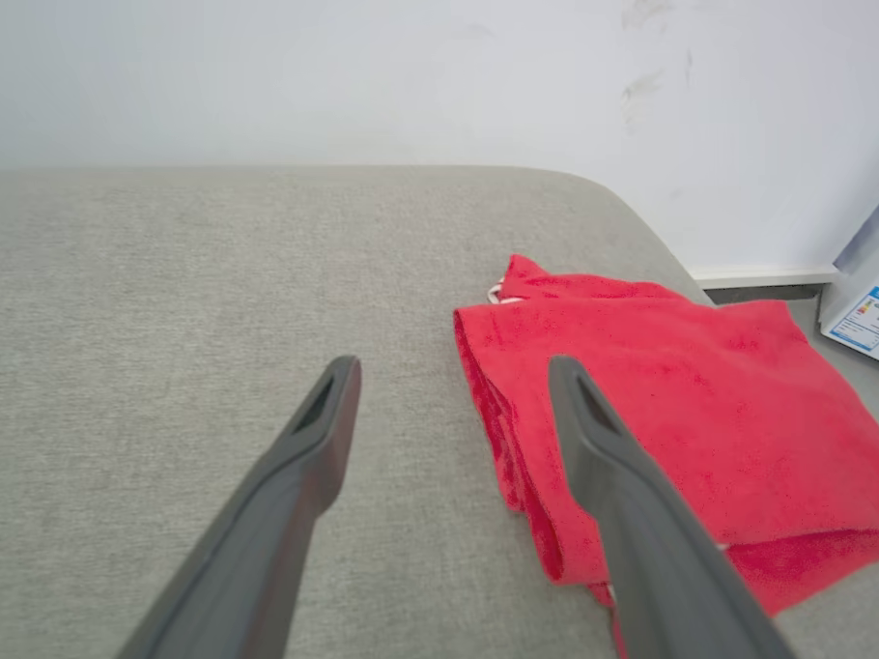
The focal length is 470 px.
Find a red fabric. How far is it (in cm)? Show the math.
Position in the image: (757, 431)
Opposite edges: (553, 275), (789, 605)
Apparent size = √((789 − 553)² + (605 − 275)²) = 406 px
Actual size ≈ 18.3 cm
Distance from the camera = focal length × actual size ÷ apparent size = 470 × 18.3 ÷ 406 = 21.2 cm
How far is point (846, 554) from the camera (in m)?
0.19
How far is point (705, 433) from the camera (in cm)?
19.6
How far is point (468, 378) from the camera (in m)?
0.23
